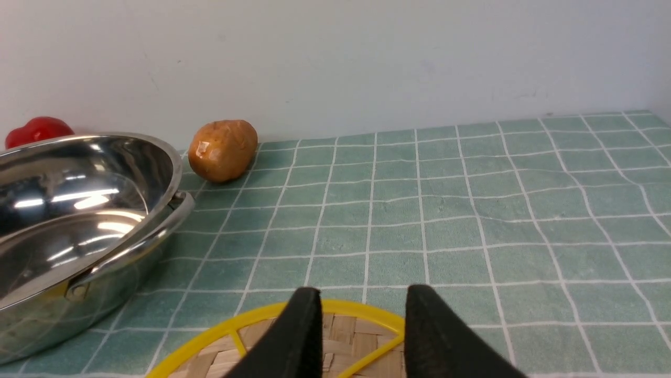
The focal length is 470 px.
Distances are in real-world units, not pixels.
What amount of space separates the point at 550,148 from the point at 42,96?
23.19 inches

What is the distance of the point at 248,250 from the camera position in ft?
1.39

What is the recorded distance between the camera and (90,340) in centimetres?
35.9

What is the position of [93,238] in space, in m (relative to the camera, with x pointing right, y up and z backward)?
(-0.248, -0.040, -0.471)

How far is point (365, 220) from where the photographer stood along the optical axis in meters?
0.43

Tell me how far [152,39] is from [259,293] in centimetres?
32.4

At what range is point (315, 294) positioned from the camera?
110mm

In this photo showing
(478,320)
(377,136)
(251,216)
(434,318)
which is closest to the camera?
(434,318)

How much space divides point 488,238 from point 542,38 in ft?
0.80

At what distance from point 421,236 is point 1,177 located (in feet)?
1.39

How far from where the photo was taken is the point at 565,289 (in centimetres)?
33.4

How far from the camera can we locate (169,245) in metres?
0.44

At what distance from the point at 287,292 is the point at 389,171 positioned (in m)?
0.19

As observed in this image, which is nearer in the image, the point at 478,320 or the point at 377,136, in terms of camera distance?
the point at 478,320

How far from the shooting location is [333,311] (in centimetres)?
32.0

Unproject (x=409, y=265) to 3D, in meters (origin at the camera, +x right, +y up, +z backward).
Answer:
(0.051, -0.054, -0.377)

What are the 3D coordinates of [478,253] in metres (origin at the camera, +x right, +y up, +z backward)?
(0.105, -0.044, -0.376)

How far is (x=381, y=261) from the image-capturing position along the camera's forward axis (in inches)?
15.19

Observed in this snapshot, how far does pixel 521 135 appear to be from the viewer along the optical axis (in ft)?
1.71

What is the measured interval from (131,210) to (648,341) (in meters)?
0.46

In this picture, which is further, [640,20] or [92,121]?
[92,121]

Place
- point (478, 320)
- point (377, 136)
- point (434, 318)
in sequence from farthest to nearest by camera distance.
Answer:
point (377, 136)
point (478, 320)
point (434, 318)

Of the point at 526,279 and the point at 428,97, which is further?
the point at 428,97
